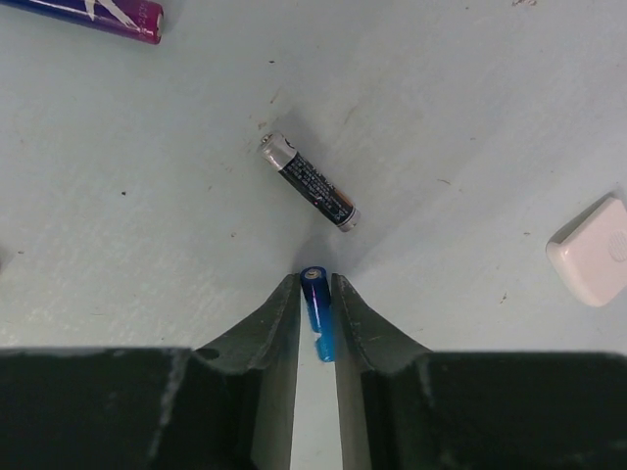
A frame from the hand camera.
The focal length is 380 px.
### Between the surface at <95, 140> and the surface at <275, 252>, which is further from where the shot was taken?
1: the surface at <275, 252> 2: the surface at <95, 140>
1

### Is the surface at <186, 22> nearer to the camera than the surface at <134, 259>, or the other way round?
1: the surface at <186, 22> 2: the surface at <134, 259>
1

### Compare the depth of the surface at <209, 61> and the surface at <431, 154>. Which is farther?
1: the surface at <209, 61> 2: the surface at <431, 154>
2

